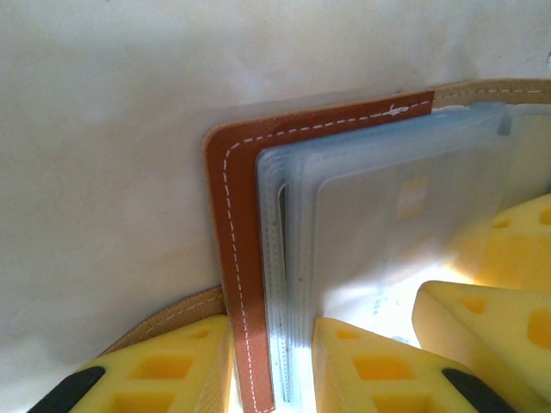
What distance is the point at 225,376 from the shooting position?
0.081m

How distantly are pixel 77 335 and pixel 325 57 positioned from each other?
0.266 ft

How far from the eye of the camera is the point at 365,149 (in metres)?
0.069

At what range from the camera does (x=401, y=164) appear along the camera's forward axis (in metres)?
0.073

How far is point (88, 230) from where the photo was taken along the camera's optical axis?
0.065 metres

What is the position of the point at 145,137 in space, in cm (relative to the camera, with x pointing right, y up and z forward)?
(-2.3, 1.3, 6.2)

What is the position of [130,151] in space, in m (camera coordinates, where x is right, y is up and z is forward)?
(-0.025, 0.011, 0.062)

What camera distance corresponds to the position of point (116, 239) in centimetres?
6.9

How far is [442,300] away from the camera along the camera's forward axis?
7.1cm

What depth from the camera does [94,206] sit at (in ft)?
0.209

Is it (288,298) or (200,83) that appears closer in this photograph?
(200,83)

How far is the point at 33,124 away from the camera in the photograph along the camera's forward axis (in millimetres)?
54

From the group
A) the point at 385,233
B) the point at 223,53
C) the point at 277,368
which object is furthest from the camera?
the point at 277,368

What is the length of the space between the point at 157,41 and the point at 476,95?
7.8 cm

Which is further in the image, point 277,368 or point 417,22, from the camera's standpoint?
point 277,368

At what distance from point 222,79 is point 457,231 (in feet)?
0.240

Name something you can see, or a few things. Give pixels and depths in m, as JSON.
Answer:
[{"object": "table", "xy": [103, 129], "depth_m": 0.058}, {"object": "card holder", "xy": [239, 198], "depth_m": 0.070}]

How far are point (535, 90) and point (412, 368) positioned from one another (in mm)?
81
